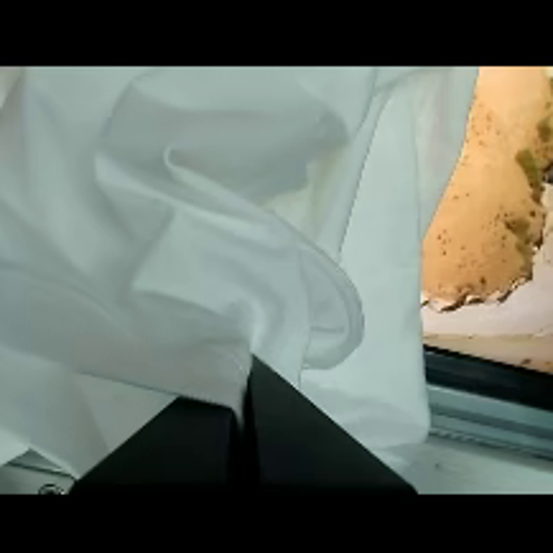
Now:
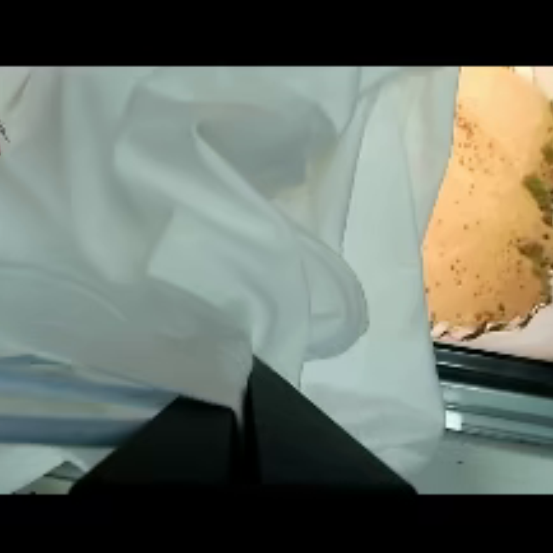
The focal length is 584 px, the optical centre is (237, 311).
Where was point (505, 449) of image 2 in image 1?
[484, 454]
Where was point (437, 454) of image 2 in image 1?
[417, 457]
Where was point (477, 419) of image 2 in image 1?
[460, 423]
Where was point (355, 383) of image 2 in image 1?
[344, 382]
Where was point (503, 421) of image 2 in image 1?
[484, 426]
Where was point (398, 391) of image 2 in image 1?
[386, 392]
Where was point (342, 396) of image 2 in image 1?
[329, 394]
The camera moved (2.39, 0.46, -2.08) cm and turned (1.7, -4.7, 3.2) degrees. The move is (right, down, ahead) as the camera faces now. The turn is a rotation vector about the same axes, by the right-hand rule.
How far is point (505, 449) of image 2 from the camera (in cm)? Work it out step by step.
In image 1: (484, 454)
Lens distortion: small
With the camera's turn undone = (484, 454) rotated by (-1.7, 4.7, -3.2) degrees = (553, 463)
Parallax in x = 553 - 505 = 48 px
Pixels from centre = 553 - 237 = 316 px
Depth = (focal length * move right - pixels from centre * move ahead) / parallax = (584 * 2.39 - 316 * (-2.08)) / 48 = (1395.76 - (-657.28)) / 48 = 2053.04 / 48 = 42.8 cm
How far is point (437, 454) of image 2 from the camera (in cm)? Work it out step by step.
In image 1: (417, 457)
Lens distortion: small
With the camera's turn undone = (417, 457) rotated by (-1.7, 4.7, -3.2) degrees = (481, 468)
Parallax in x = 481 - 437 = 44 px
Pixels from centre = 481 - 237 = 244 px
Depth = (focal length * move right - pixels from centre * move ahead) / parallax = (584 * 2.39 - 244 * (-2.08)) / 44 = (1395.76 - (-507.52)) / 44 = 1903.28 / 44 = 43.3 cm
